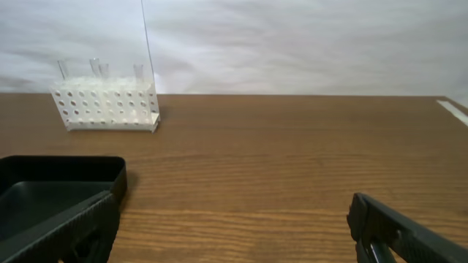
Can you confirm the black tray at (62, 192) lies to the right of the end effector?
no
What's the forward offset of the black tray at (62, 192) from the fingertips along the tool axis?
about 180 mm
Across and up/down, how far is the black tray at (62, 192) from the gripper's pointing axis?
left by 246 mm; down by 160 mm
